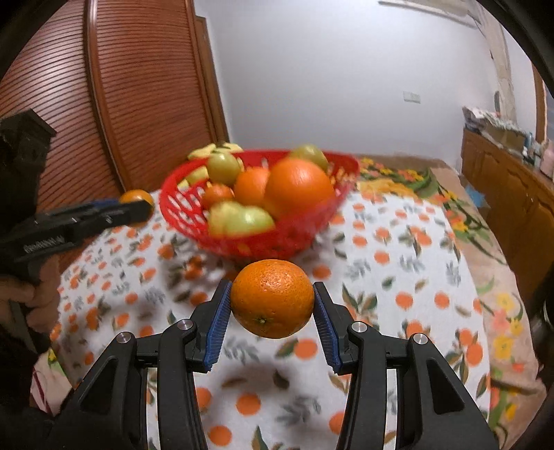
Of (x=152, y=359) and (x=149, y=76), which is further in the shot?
(x=149, y=76)

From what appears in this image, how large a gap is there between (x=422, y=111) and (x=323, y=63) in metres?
1.032

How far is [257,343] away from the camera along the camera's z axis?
0.581ft

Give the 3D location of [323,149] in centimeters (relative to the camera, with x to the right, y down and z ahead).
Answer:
(53.8, -82.5, 204.4)

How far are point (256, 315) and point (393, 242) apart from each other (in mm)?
235

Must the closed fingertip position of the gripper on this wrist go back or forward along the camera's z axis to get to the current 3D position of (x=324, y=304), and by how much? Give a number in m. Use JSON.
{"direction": "back", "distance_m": 0.033}

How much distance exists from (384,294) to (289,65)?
7.060ft

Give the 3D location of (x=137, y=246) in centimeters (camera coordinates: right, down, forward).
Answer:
(-24.2, 3.2, 33.0)

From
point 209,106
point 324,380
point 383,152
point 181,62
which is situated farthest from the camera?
point 383,152

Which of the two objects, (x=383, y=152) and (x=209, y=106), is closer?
(x=209, y=106)

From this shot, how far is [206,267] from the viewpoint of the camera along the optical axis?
0.268 meters

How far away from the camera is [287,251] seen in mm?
219

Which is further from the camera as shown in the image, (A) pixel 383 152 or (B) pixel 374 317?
(A) pixel 383 152

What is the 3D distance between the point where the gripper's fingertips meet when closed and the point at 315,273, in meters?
0.119

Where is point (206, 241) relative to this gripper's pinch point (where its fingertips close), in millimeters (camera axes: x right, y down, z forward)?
(-57, -26, 50)

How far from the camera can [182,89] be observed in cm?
93.9

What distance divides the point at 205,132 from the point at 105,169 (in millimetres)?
690

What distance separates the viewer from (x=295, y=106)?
185.9 centimetres

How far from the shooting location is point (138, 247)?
32.9cm

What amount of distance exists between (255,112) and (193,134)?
3.910 feet

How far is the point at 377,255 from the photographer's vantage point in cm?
24.1

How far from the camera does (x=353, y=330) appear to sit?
74 millimetres

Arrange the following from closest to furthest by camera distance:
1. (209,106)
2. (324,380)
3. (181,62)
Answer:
(324,380) → (181,62) → (209,106)

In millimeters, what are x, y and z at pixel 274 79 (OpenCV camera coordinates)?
(31, -1484, 1732)

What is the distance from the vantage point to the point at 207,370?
65 mm

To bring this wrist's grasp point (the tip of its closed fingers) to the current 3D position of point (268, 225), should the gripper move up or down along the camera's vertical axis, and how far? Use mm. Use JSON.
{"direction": "up", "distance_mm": 40}

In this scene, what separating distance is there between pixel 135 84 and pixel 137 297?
0.970 meters
